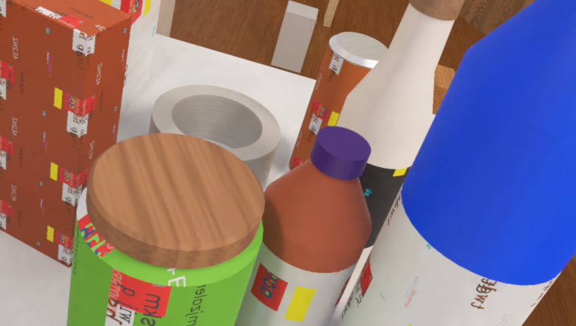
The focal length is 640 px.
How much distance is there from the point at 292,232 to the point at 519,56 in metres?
0.147

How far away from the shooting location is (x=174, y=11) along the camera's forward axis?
8.672ft

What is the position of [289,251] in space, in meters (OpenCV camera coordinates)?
(0.001, 0.048, 0.345)

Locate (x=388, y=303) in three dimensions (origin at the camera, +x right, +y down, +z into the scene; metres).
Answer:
(0.052, 0.073, 0.329)

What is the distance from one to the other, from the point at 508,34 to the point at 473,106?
0.109 feet

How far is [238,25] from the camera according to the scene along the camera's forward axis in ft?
8.848

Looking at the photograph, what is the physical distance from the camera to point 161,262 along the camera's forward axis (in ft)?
0.866

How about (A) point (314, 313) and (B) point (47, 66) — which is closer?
(B) point (47, 66)

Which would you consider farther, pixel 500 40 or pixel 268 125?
pixel 268 125

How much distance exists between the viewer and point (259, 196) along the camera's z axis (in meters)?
0.297

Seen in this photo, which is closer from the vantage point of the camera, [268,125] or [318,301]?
[318,301]

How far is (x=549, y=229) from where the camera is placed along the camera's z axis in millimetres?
272

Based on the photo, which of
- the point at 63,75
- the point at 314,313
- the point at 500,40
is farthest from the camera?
the point at 314,313

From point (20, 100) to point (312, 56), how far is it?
7.630 feet

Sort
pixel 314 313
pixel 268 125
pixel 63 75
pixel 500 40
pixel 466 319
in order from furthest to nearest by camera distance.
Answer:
pixel 268 125 → pixel 314 313 → pixel 63 75 → pixel 466 319 → pixel 500 40

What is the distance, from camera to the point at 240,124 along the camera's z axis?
56.7 centimetres

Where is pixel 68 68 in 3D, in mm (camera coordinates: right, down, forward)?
(-118, -51, 343)

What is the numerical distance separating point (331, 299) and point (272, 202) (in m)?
0.069

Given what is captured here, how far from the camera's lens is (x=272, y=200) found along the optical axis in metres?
0.353

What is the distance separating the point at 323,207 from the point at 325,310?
7.5 centimetres

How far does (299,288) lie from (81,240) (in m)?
0.129

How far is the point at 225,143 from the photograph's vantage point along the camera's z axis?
585mm

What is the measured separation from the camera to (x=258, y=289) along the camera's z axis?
1.217 feet
